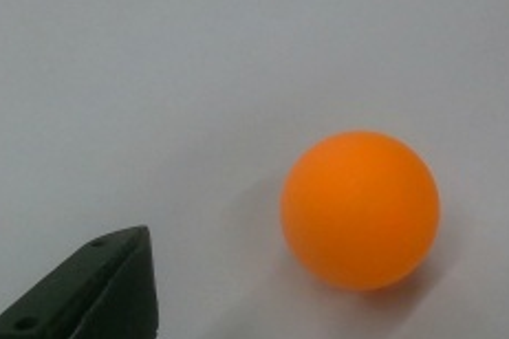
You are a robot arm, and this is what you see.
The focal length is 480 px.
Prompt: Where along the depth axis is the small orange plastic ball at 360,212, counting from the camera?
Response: 106 mm

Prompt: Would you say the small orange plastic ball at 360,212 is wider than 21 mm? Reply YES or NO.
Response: YES

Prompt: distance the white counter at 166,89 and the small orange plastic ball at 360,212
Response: 106 mm

